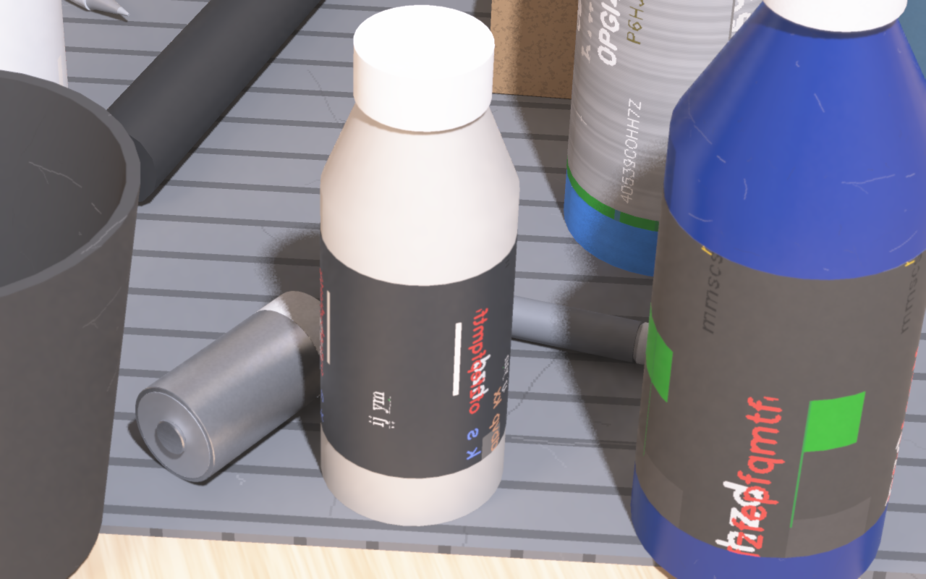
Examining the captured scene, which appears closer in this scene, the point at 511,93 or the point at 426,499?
the point at 426,499

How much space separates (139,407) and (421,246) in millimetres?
96

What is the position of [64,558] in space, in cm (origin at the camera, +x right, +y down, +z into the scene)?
(-9.0, 6.1, 53.7)

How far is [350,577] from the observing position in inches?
21.65

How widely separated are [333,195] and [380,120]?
0.024 m

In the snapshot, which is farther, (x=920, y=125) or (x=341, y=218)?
(x=341, y=218)

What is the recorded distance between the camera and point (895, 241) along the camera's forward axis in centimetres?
48.7

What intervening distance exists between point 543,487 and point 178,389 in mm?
91

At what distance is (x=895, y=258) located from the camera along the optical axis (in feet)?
1.607

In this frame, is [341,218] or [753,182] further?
[341,218]

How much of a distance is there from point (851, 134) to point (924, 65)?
0.157m

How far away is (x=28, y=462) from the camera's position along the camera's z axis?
50.5 cm

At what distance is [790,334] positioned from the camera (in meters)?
0.496

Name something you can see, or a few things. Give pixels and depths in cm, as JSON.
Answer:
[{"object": "bottle", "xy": [417, 274], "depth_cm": 51.6}]

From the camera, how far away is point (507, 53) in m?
0.703

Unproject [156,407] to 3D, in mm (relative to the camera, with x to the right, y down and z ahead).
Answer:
(-72, 28, 562)

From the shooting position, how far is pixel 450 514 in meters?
0.561

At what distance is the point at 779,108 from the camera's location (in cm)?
47.7
